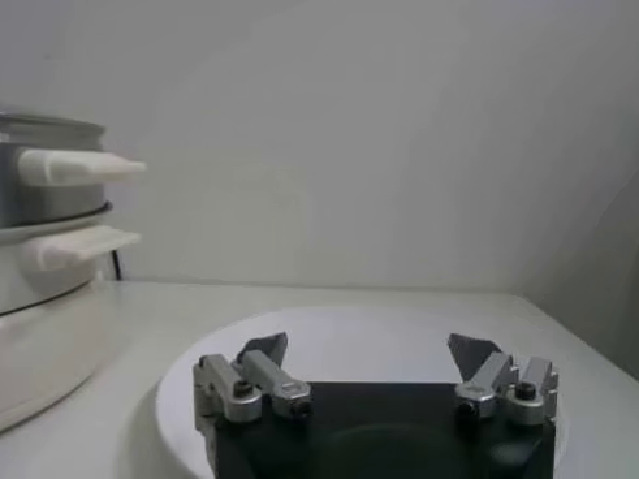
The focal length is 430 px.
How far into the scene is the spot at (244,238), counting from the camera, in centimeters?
The depth is 66.7 cm.
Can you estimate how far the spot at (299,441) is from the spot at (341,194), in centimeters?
Somewhere around 53.7 cm.
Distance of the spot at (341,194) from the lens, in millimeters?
The spot at (341,194) sits about 647 mm away.
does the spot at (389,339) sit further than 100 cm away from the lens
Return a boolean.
False
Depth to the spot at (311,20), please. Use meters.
Around 0.599 m.
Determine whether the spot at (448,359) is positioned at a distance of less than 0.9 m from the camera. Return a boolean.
True
